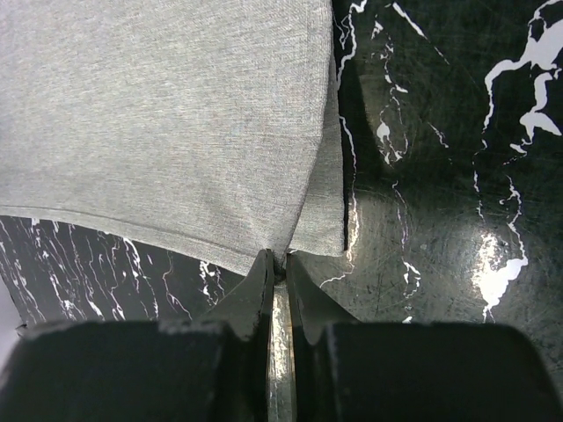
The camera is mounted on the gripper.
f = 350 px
From the camera's viewpoint, the closer of pixel (x=514, y=302) and pixel (x=258, y=69) is pixel (x=514, y=302).
Relative to the camera, pixel (x=438, y=58) sits at a depth of 13 centimeters.
The camera is separated from pixel (x=171, y=135) by 23 centimeters.
A straight line from pixel (x=258, y=69) to pixel (x=514, y=302) would be 17 centimeters long.
From where the picture was taken, pixel (x=422, y=69) is about 14 centimeters away.
Pixel (x=166, y=22) is more remote from the camera than pixel (x=442, y=76) by 6 centimeters.
The real-world distance between pixel (x=438, y=58) and pixel (x=171, y=135) is approximately 16 centimeters.
